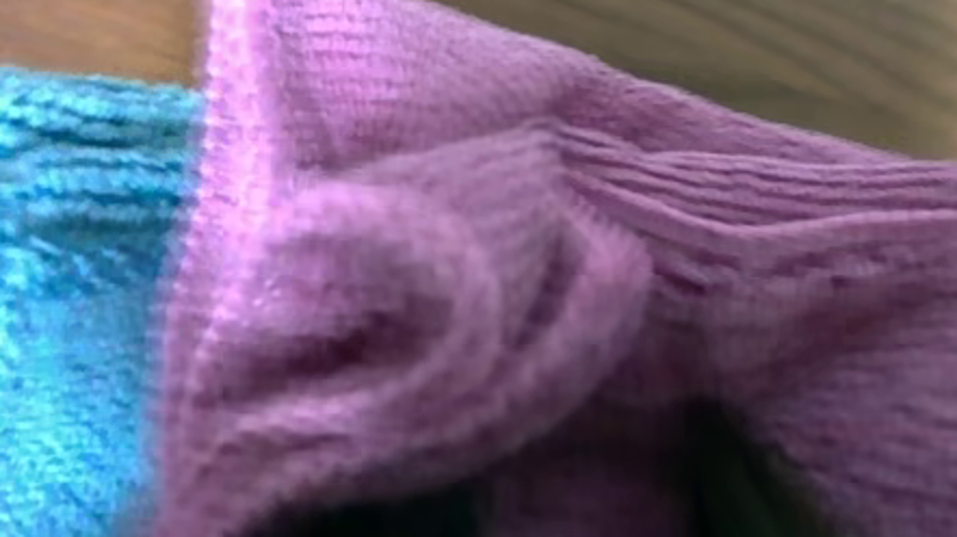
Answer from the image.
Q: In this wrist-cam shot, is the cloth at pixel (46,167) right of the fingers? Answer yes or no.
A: no
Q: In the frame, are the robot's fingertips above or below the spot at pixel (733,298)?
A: below
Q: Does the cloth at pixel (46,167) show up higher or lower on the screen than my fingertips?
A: higher
